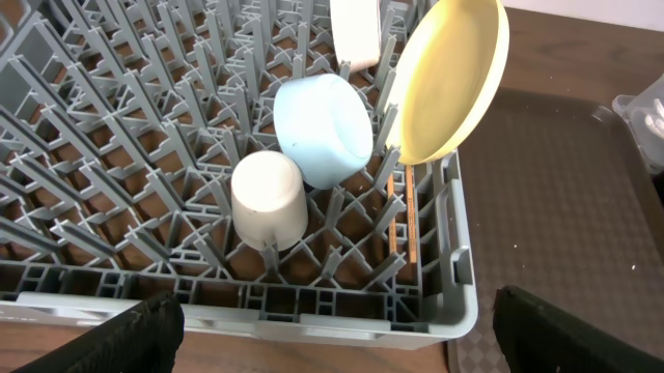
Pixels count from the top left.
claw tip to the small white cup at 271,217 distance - 18.6 cm
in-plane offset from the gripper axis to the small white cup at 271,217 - 5.1 cm left, then 7.0 cm down
